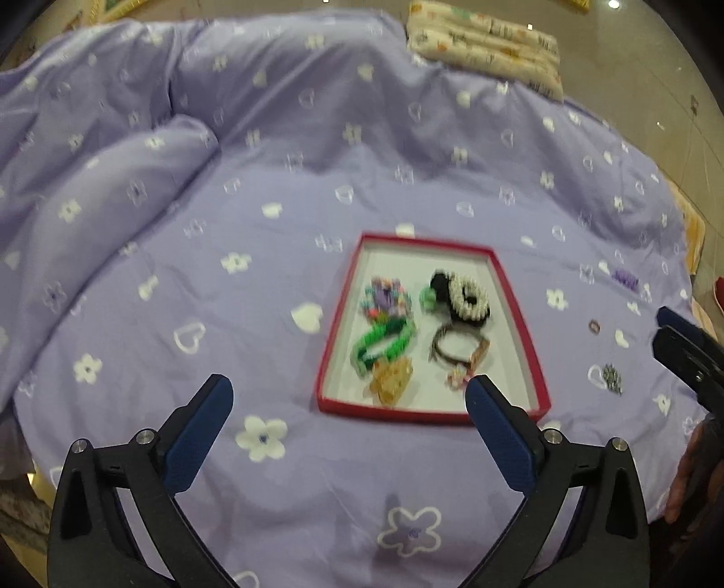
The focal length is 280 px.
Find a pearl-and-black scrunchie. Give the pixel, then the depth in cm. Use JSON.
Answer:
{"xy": [466, 299], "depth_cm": 31.0}

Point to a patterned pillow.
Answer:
(489,45)

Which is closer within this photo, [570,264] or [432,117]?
[570,264]

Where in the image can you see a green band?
(385, 346)

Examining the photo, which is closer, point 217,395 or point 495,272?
point 217,395

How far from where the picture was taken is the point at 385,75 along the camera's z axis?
0.453 meters

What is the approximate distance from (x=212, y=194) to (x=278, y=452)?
525 mm

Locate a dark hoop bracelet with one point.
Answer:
[457, 351]

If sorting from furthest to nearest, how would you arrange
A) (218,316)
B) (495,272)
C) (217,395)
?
(495,272)
(218,316)
(217,395)

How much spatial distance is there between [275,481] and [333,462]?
4.8cm

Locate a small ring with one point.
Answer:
(594, 324)

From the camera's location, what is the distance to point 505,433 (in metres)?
0.072

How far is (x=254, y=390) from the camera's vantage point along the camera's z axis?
0.772ft

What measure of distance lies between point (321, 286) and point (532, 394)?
277 mm

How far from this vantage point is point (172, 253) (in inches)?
15.08

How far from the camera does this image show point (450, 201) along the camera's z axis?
51.8 centimetres

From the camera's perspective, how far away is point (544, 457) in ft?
0.182

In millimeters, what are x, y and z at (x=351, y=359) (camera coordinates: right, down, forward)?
(2, 62, 274)

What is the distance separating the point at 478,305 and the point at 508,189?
16.36 inches

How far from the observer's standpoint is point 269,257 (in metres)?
0.390

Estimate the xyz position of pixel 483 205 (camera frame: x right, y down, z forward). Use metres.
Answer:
(0.281, -0.195, 0.518)

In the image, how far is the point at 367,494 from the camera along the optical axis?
6.18 inches

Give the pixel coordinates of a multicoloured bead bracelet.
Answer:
(389, 296)
